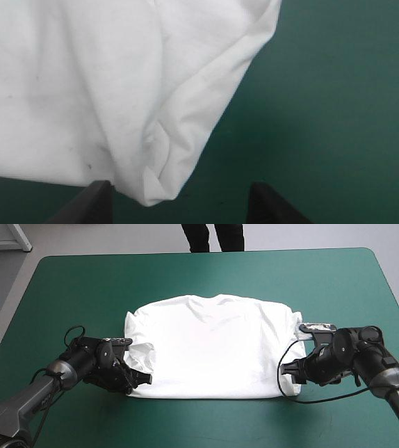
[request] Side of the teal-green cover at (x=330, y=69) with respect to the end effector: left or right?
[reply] Right, that's it.
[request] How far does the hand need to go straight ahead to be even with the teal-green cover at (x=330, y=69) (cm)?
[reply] 6.3cm in the pointing direction.
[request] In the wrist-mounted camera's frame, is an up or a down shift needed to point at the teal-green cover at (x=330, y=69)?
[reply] Move the hand up.
